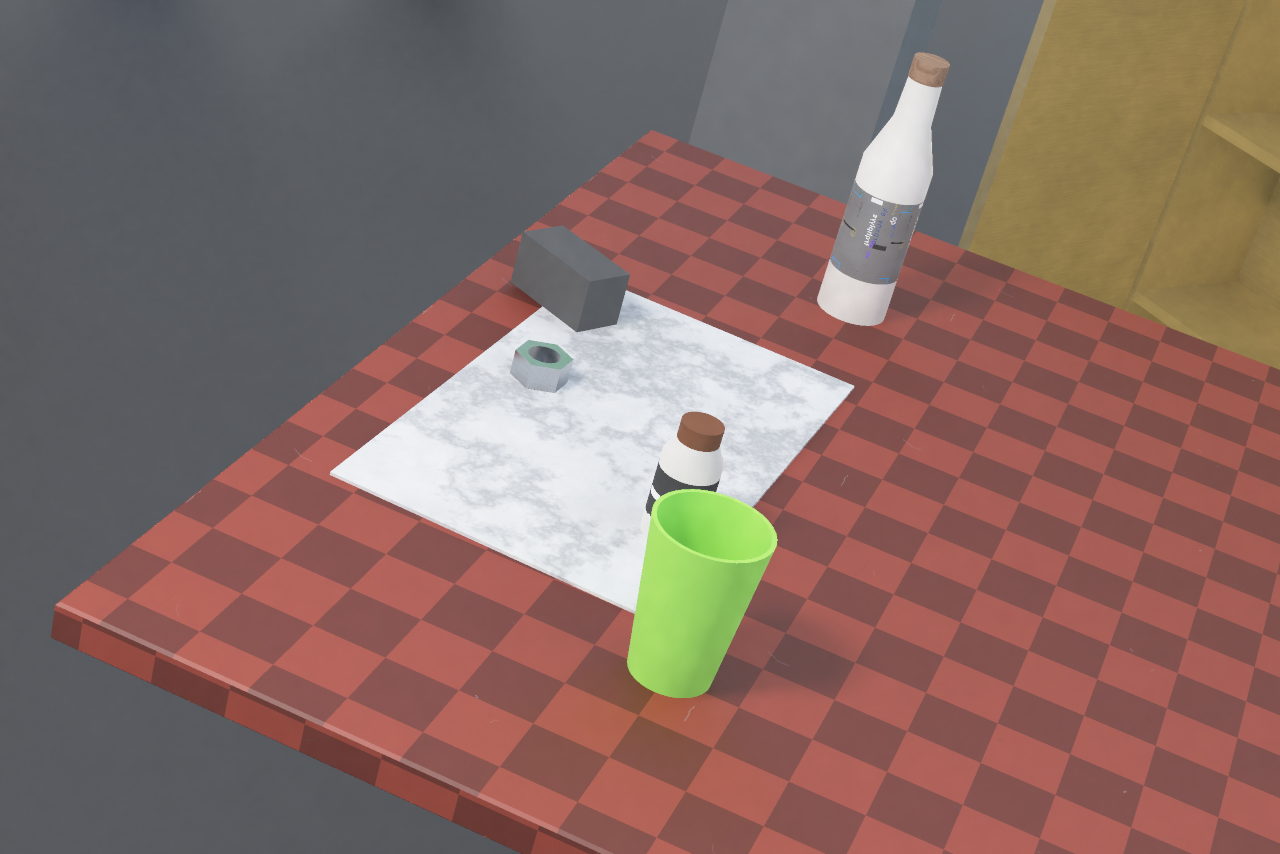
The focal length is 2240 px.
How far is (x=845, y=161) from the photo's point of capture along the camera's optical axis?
3.23 m

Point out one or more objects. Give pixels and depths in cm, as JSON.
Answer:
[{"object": "cup", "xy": [695, 588], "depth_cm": 132.7}, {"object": "block", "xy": [570, 278], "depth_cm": 175.2}]

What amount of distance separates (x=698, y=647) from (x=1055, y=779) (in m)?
0.24

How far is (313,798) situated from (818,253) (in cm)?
72.5

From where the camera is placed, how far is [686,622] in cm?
134.2

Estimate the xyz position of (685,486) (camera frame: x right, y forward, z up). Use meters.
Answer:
(0.030, 1.494, -0.040)

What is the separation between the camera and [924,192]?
1.86 m

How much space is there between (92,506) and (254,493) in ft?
3.67

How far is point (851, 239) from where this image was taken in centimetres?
187.3

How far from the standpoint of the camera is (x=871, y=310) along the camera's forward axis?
1.90 meters

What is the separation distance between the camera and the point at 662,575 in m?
1.33

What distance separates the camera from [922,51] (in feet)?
10.95

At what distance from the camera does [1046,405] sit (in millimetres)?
1857

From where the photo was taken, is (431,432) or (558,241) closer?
(431,432)

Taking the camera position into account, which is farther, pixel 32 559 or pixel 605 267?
pixel 32 559

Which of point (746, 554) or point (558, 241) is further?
point (558, 241)

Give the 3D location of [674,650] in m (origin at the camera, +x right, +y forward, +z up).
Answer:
(0.021, 1.356, -0.135)

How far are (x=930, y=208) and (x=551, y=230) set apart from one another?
2.18 m
